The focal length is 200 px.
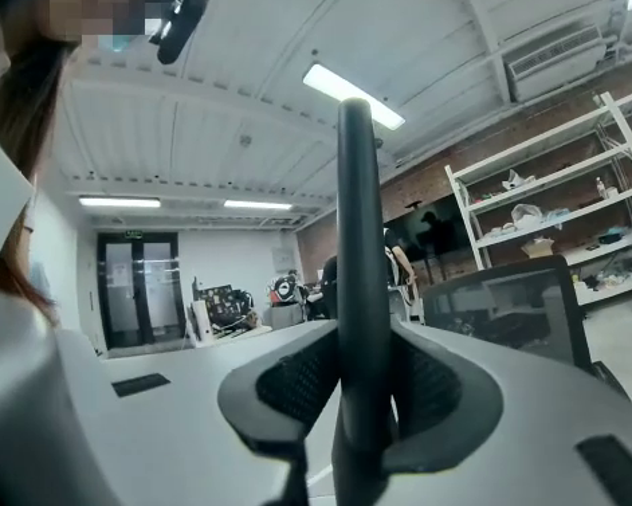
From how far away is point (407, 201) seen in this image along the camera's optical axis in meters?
3.153

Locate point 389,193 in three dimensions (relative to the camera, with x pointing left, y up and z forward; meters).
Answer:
(-1.333, 1.074, 3.429)

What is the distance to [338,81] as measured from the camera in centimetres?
131.1

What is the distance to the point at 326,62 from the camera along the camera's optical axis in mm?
1424

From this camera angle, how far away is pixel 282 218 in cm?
522.6

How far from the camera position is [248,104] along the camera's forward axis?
1719 millimetres

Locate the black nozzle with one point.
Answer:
[360,266]

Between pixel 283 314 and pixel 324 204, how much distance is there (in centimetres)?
298.1

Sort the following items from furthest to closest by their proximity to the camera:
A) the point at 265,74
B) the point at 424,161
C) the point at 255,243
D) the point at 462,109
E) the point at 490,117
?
the point at 255,243, the point at 424,161, the point at 462,109, the point at 490,117, the point at 265,74

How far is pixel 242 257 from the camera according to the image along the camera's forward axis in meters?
5.210

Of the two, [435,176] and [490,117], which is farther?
[435,176]

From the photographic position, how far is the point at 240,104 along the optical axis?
1.668 metres

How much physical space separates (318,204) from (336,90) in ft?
10.668

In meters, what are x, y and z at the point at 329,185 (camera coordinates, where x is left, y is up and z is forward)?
(-0.258, 1.425, 4.188)

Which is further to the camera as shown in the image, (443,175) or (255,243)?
(255,243)

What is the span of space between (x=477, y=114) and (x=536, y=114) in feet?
3.044

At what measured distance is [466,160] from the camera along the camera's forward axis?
2246 millimetres

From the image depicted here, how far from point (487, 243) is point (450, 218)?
0.645 m
